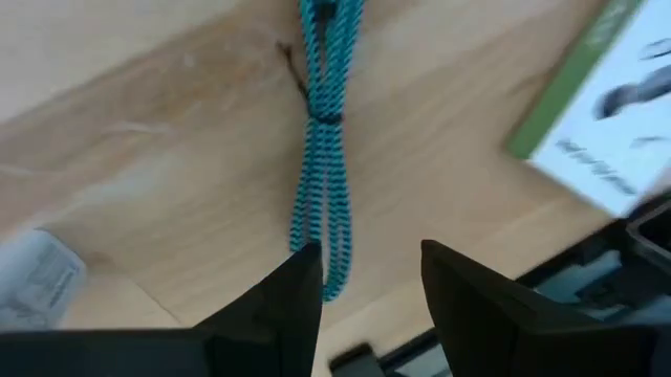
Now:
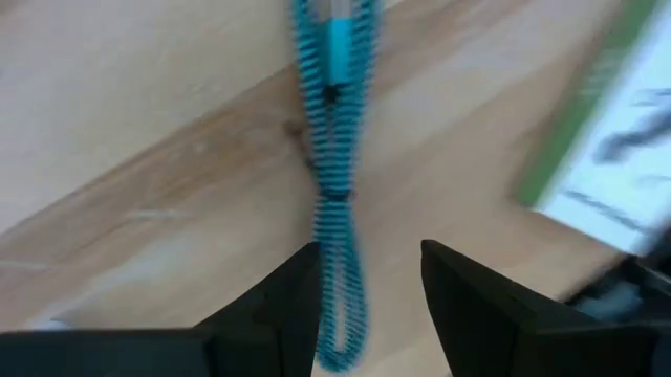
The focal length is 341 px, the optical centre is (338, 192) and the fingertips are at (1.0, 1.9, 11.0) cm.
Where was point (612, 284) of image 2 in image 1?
[598, 250]
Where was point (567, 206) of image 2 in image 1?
[562, 162]
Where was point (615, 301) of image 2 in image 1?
[599, 267]
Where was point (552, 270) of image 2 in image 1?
[538, 232]
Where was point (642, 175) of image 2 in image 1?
[641, 135]
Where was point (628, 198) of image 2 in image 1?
[625, 158]
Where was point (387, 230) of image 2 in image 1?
[378, 171]
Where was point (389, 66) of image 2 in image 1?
out of view
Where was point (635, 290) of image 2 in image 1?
[618, 256]
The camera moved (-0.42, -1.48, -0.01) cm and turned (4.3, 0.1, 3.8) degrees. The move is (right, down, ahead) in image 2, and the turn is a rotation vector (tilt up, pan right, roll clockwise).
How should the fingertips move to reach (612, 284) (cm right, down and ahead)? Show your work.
In image 1: (598, 250)
Lens distortion: small
Without the rotation = (598, 250) rotated by (-4.3, -0.1, -3.8) degrees = (605, 259)
Shift in y = 259 - 284 = -25 px
Pixels from centre = 259 - 192 = 67 px
Depth = (focal length * move down - pixels from centre * move ahead) / shift = (341 * (-1.48) - 67 * (-0.01)) / (-25) = (-504.68 - (-0.67)) / (-25) = -504.01 / (-25) = 20.2 cm
Right of the camera ~ 16.5 cm
Down from the camera ~ 5.6 cm
From the fingertips = (right, down, depth) - fingertips = (16.5, 5.6, 20.2) - (1.0, 1.9, 11.0) = (15.5, 3.7, 9.2) cm
Between the fingers? no
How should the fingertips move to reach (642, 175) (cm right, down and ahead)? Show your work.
In image 1: (641, 135)
Lens distortion: small
Without the rotation = (641, 135) rotated by (-4.3, -0.1, -3.8) degrees = (633, 141)
Shift in y = 141 - 175 = -34 px
Pixels from centre = 141 - 192 = -51 px
Depth = (focal length * move down - pixels from centre * move ahead) / shift = (341 * (-1.48) - (-51) * (-0.01)) / (-34) = (-504.68 - 0.51) / (-34) = -505.19 / (-34) = 14.9 cm
Right of the camera ~ 13.5 cm
Down from the camera ~ -0.7 cm
From the fingertips = (right, down, depth) - fingertips = (13.5, -0.7, 14.9) - (1.0, 1.9, 11.0) = (12.5, -2.6, 3.9) cm
Between the fingers? no
